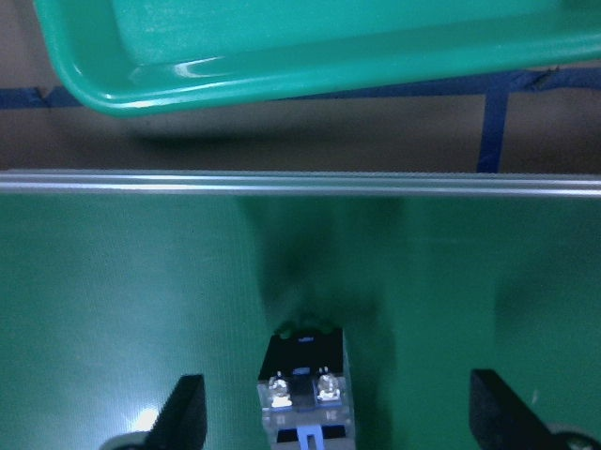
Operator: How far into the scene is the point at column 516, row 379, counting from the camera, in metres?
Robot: Around 0.170 metres.
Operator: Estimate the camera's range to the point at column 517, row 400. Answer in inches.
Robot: Roughly 4.8 inches.
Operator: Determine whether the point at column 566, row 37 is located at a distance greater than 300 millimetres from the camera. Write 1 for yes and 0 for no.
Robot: 0
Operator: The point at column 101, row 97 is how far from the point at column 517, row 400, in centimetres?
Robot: Straight line: 19.0 centimetres.
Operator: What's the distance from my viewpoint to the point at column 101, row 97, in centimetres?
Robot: 18.6 centimetres, roughly.
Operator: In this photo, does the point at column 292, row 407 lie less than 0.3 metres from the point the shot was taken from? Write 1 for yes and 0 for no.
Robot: 1
